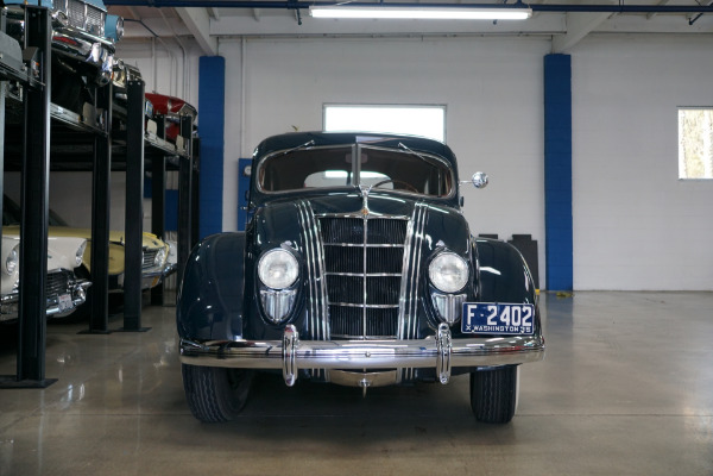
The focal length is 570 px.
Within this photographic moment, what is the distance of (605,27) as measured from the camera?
10539 mm

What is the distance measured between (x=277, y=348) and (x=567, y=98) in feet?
32.5

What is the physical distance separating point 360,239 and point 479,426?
1.17 metres

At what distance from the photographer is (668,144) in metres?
10.9

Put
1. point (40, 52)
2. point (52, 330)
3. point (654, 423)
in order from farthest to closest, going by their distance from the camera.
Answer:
point (52, 330)
point (40, 52)
point (654, 423)

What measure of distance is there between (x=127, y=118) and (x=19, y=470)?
13.6ft

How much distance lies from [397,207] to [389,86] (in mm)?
8543

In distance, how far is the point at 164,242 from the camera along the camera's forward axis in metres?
7.46

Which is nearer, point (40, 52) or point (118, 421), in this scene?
point (118, 421)

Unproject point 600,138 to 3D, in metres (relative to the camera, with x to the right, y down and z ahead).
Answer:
(4.70, -1.91, 10.89)

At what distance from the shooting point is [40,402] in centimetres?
327

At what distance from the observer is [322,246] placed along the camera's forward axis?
2619 millimetres

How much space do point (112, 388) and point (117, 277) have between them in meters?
3.01

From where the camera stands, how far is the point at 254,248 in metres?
2.67

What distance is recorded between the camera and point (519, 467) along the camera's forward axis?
2375mm

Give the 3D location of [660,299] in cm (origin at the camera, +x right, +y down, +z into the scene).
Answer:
(503, 101, 937)

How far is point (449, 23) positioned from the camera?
10578mm

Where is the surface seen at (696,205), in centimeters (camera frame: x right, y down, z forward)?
(654, -63, 1087)

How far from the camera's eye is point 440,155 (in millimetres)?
3939

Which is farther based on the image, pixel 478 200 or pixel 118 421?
pixel 478 200

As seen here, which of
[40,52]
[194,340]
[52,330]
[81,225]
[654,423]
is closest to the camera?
[194,340]

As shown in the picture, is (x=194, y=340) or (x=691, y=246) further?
(x=691, y=246)

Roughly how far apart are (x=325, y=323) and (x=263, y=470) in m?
0.66
